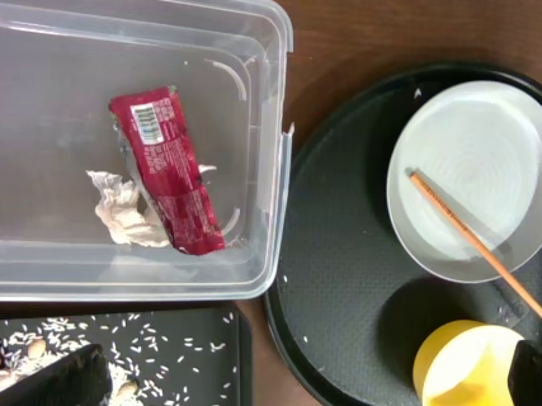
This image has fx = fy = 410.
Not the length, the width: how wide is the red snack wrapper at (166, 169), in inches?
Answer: 1.8 inches.
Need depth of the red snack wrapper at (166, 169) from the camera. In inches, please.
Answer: 12.3 inches.
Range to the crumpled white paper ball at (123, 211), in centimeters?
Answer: 31.5 centimeters.
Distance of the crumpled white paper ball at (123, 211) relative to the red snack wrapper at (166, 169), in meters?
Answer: 0.047 meters.
